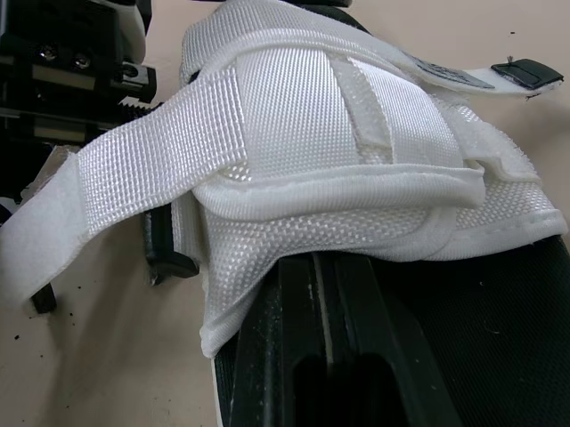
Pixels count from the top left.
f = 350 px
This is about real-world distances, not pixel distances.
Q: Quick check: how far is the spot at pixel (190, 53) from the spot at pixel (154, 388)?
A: 97 millimeters.
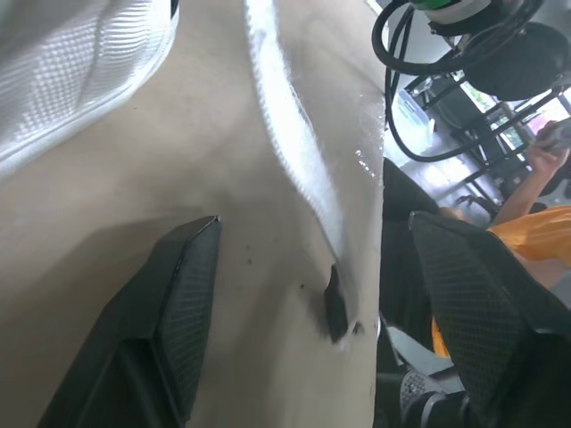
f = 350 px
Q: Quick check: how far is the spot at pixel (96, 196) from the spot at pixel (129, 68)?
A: 45 millimeters.
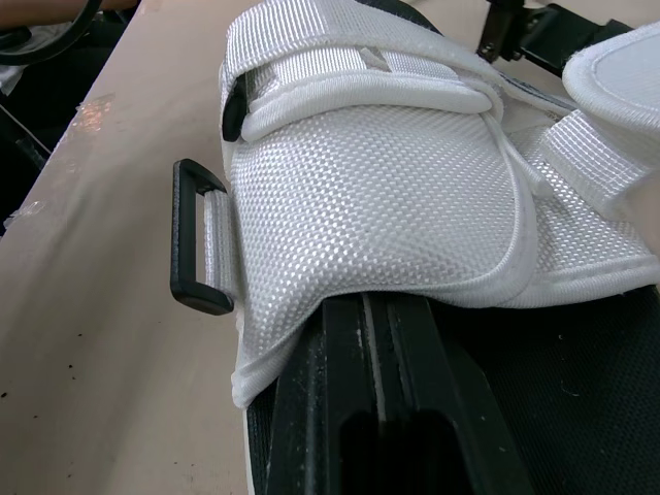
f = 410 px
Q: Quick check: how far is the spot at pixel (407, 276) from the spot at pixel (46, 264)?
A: 158 millimeters.
